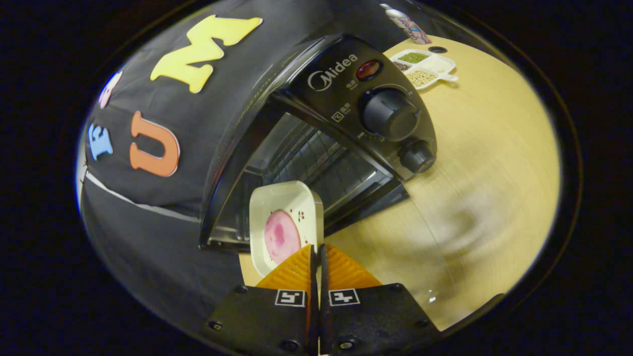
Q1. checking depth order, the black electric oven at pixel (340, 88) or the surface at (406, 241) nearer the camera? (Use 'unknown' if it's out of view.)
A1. the black electric oven at pixel (340, 88)

